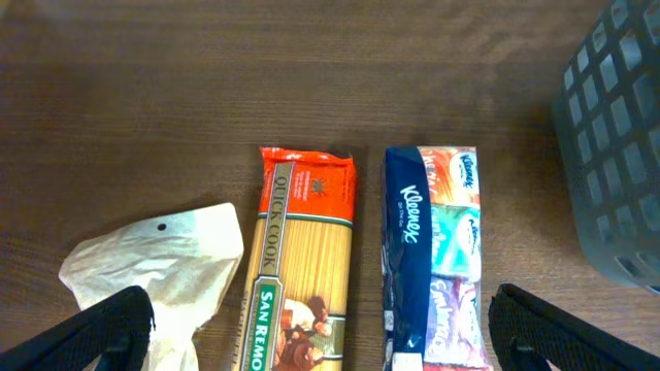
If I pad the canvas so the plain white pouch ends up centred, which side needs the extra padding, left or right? left
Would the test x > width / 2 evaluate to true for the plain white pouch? no
